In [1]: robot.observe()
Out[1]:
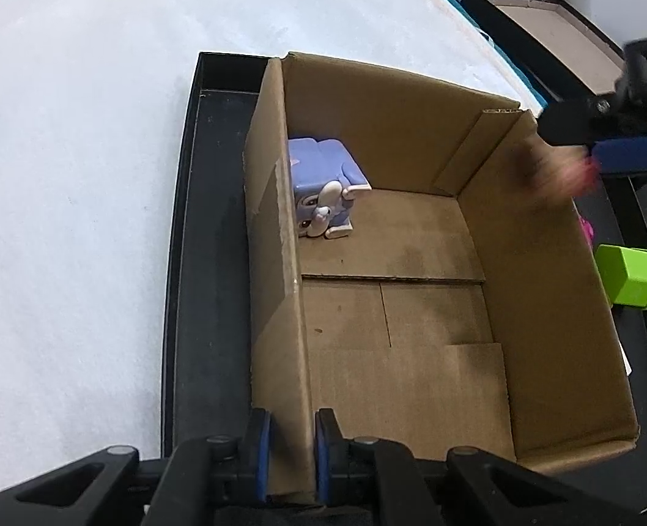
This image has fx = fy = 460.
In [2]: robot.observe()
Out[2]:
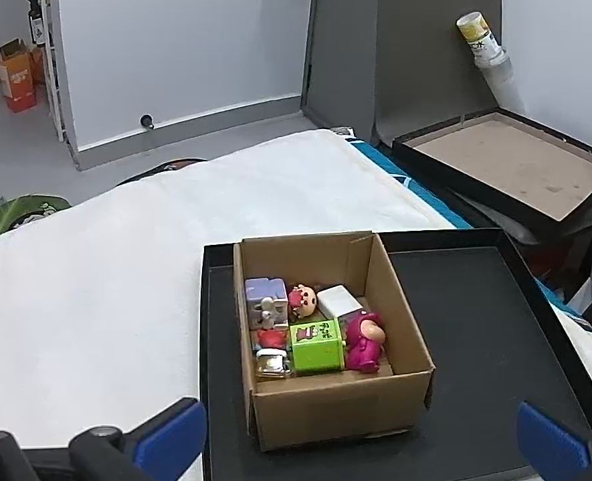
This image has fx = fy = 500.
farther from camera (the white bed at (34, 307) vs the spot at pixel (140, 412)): the white bed at (34, 307)
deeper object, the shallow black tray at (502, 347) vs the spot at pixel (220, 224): the spot at pixel (220, 224)
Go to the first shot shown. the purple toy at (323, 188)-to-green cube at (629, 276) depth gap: 7 centimetres
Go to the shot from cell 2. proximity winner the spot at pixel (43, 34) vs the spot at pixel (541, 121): the spot at pixel (541, 121)
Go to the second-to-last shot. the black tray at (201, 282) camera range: 24 centimetres
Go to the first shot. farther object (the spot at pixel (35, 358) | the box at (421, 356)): the box at (421, 356)
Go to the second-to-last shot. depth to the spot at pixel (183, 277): 24 centimetres
